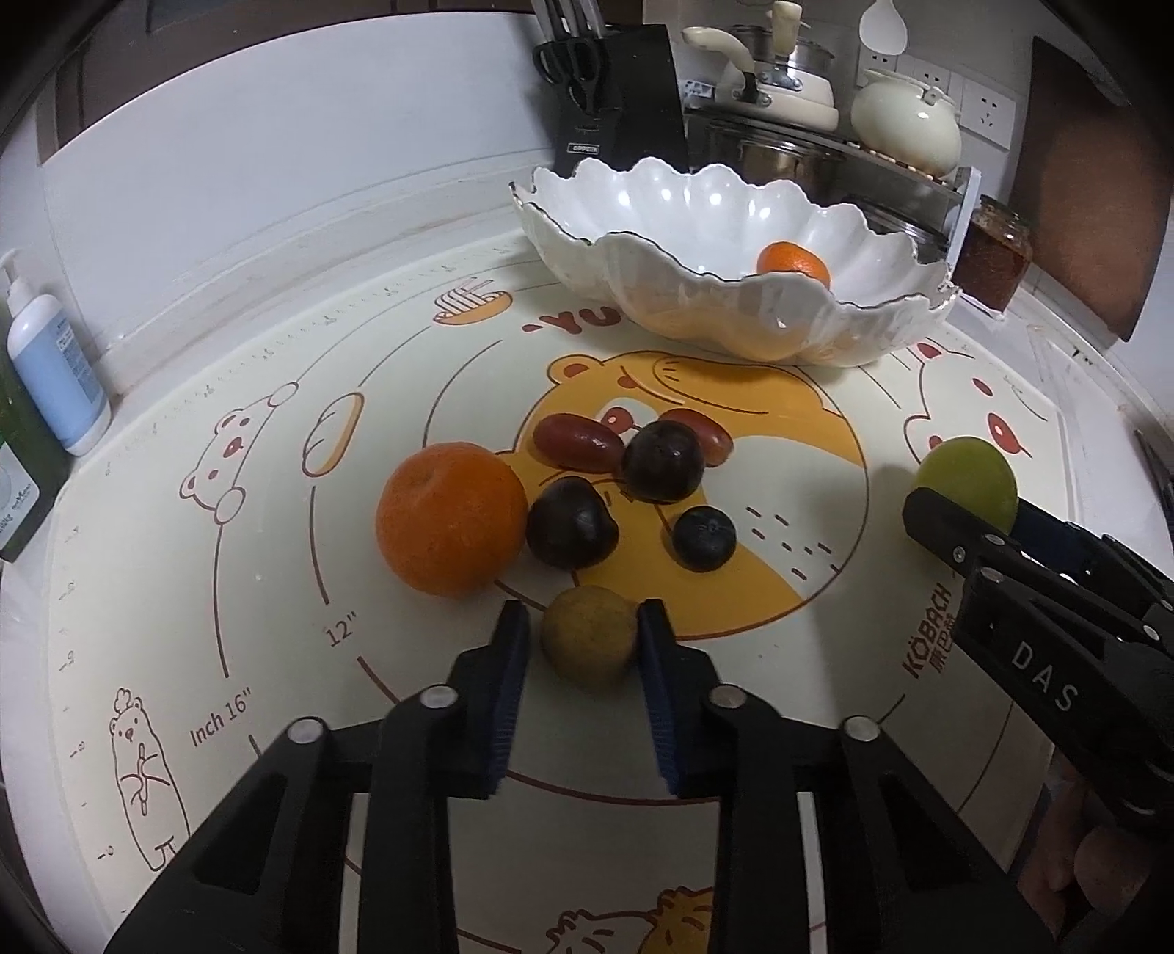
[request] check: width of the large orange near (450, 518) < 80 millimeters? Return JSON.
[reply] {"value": true}
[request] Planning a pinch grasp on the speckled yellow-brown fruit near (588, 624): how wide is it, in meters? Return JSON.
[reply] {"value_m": 0.024}
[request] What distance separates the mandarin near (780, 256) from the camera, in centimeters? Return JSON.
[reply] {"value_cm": 22.0}
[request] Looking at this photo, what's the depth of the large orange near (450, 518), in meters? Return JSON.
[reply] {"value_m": 0.113}
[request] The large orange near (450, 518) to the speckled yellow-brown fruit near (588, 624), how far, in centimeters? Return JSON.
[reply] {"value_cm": 4.4}
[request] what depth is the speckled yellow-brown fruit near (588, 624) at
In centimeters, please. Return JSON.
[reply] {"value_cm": 10.7}
